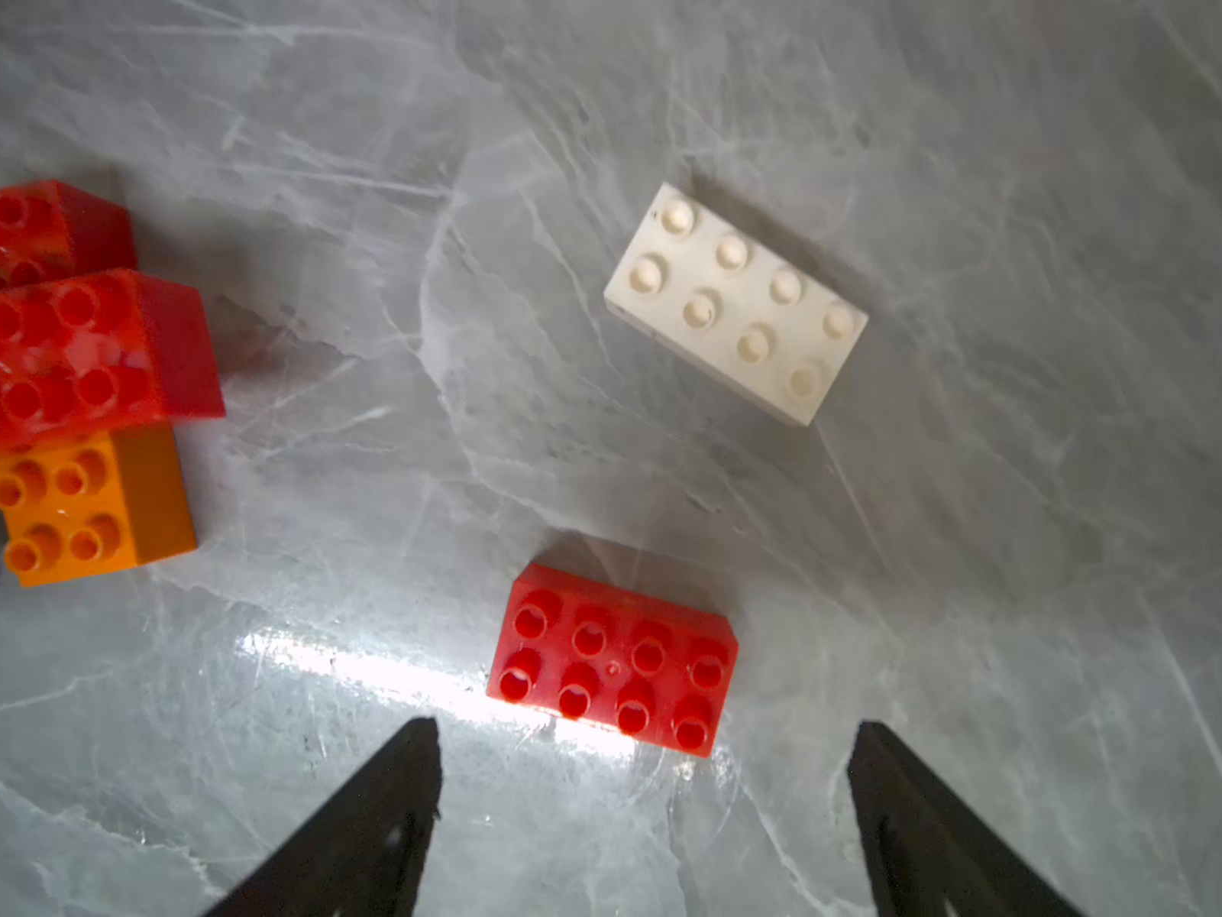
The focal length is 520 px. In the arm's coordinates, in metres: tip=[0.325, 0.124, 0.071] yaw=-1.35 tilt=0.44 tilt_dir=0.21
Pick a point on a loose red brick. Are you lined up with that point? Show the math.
Loose red brick: pixel (615, 659)
Going straight down, the gripper lands at: (649, 657)
Offset right in the picture: about -0.009 m
Offset up in the picture: about -0.002 m
Picture right, in the arm's axes = (cos(yaw), sin(yaw)) = (cos(-1.35), sin(-1.35)) = (0.219, -0.976)
Picture up, in the arm's axes = (-sin(yaw), cos(yaw)) = (0.976, 0.219)
Move = offset right * picture right + offset up * picture up = -0.009 * (0.219, -0.976) + (-0.002) * (0.976, 0.219) = (-0.004, 0.008) m
New position = tip + move = (0.325, 0.124) + (-0.004, 0.008) = (0.321, 0.132) m
Distance to move = sqrt((-0.004)^2 + 0.008^2) = 0.009 m
Lined up (within 0.02 m)? 0.009 < 0.02, so yes
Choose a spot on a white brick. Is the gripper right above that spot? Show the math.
White brick: pixel (735, 306)
Going straight down, the gripper lands at: (649, 657)
Offset right in the picture: about 0.022 m
Offset up in the picture: about 0.086 m
Picture right, in the arm's axes = (cos(yaw), sin(yaw)) = (cos(-1.35), sin(-1.35)) = (0.219, -0.976)
Picture up, in the arm's axes = (-sin(yaw), cos(yaw)) = (0.976, 0.219)
Move = offset right * picture right + offset up * picture up = 0.022 * (0.219, -0.976) + 0.086 * (0.976, 0.219) = (0.089, -0.003) m
New position = tip + move = (0.325, 0.124) + (0.089, -0.003) = (0.414, 0.121) m
Distance to move = sqrt(0.089^2 + (-0.003)^2) = 0.089 m
Lined up (within 0.02 m)? 0.089 >= 0.02, so no
